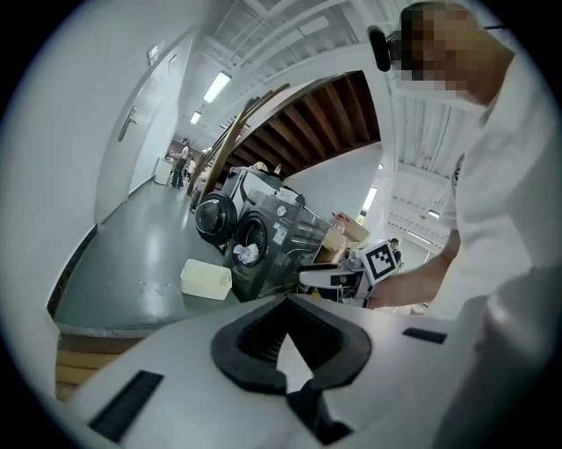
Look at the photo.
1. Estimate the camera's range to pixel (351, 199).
about 1.923 metres
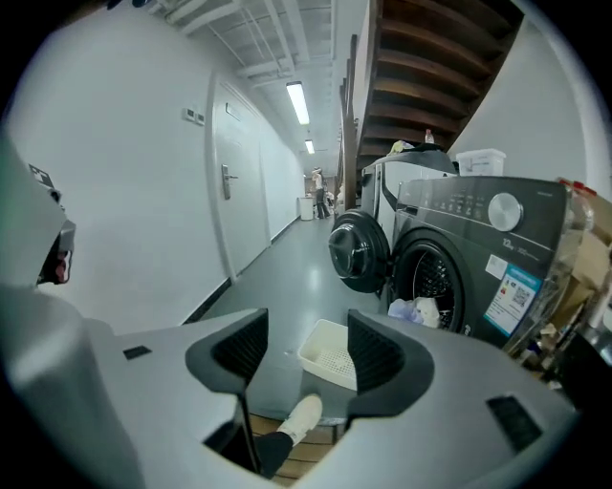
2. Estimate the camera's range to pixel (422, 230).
about 0.389 metres
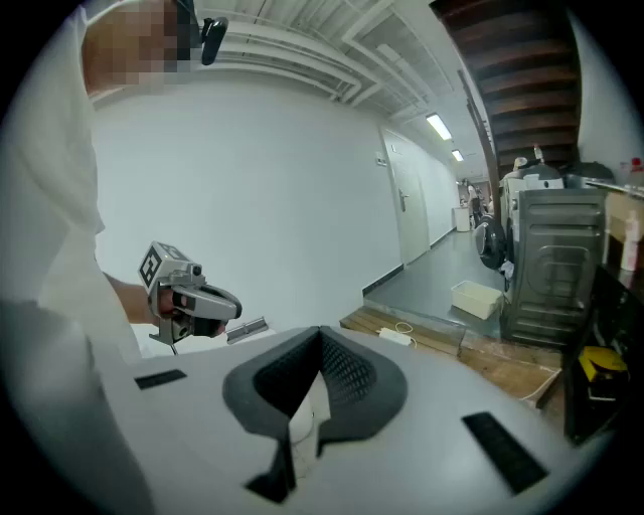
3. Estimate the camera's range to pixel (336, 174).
about 1.326 metres
